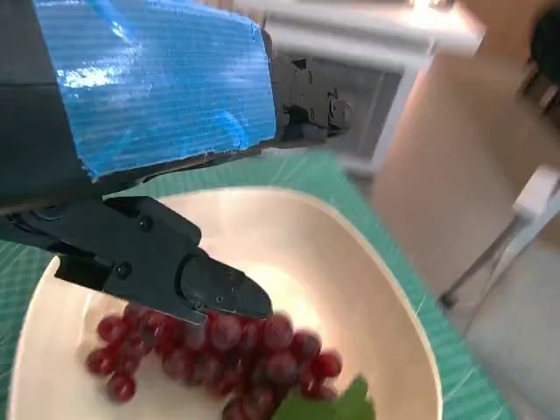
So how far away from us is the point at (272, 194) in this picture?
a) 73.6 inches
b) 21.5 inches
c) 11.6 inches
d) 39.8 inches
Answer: c
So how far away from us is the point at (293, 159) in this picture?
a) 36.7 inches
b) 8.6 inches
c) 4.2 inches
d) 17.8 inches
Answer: d
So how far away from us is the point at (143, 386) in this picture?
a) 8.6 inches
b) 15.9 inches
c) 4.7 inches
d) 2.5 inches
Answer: a
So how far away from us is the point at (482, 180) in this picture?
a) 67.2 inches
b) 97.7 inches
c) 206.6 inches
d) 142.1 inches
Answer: a
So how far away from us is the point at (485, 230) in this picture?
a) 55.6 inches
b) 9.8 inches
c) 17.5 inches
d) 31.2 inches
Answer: a
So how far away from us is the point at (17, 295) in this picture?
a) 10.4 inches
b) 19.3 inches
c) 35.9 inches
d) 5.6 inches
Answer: a
